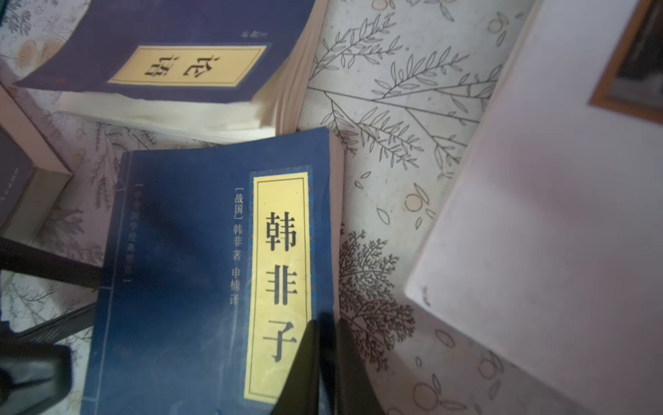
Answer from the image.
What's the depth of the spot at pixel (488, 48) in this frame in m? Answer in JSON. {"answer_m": 0.101}
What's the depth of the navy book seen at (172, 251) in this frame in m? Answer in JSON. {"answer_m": 0.118}
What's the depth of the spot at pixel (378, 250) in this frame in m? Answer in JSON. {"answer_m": 0.103}
